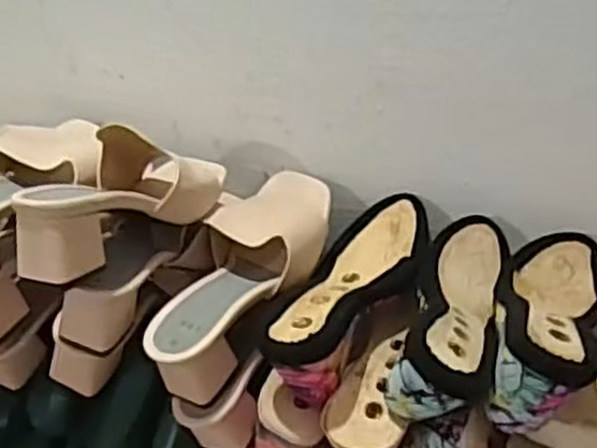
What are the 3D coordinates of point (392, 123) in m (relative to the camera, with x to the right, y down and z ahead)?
(0.081, -0.087, 0.697)

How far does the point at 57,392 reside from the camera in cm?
66.2

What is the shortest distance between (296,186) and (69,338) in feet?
0.802

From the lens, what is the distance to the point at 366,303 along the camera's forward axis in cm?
63.8

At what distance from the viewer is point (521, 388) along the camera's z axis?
50.7cm

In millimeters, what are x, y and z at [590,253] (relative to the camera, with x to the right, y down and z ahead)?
(243, 24, 669)

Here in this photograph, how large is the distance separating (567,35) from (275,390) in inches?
14.25

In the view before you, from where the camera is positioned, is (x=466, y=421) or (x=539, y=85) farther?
(x=539, y=85)

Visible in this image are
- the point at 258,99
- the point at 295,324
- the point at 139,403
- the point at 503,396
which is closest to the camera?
the point at 503,396

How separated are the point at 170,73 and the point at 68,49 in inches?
3.89

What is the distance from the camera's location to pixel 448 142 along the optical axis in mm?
700

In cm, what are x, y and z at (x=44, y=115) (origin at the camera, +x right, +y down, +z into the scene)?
(-25.3, -10.8, 79.7)

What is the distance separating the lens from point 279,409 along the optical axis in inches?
23.82

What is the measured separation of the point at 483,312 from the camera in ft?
2.116

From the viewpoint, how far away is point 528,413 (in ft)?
1.704

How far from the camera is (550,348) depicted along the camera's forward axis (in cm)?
49.2

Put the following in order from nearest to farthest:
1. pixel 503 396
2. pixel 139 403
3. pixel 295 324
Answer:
pixel 503 396 < pixel 295 324 < pixel 139 403

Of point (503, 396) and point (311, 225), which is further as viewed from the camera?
point (311, 225)

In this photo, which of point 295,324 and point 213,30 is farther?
point 213,30

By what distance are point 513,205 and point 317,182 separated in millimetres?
175

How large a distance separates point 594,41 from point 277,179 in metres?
0.292

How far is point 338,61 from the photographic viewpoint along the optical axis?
2.229 feet

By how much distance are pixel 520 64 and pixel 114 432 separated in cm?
45.1
